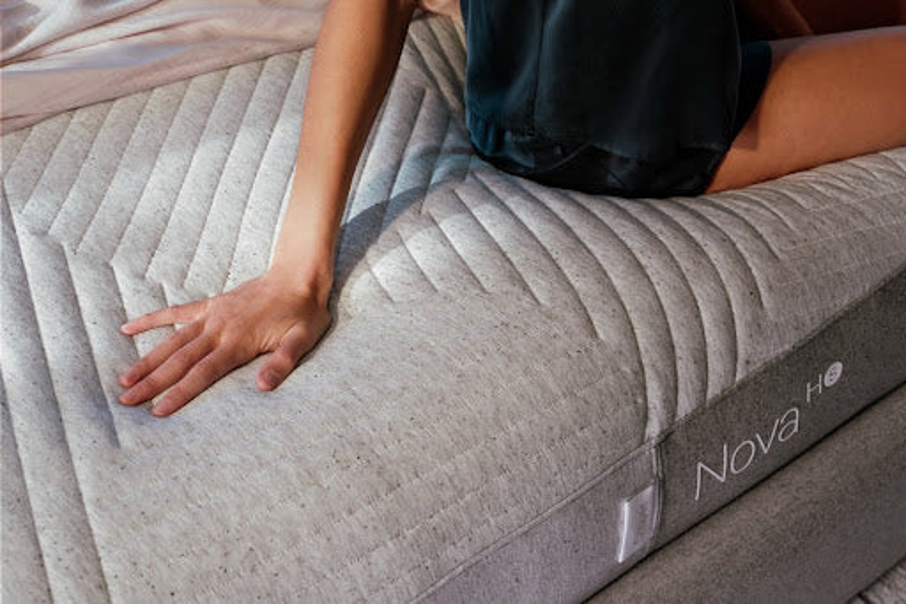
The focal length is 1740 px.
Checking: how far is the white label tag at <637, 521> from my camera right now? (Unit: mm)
1196mm
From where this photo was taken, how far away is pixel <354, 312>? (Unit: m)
1.248m
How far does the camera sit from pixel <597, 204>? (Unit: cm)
131.0cm
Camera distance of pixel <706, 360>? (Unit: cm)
121.1cm
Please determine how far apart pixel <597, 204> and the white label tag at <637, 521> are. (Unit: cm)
25.2cm
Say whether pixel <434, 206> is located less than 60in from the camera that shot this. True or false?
true
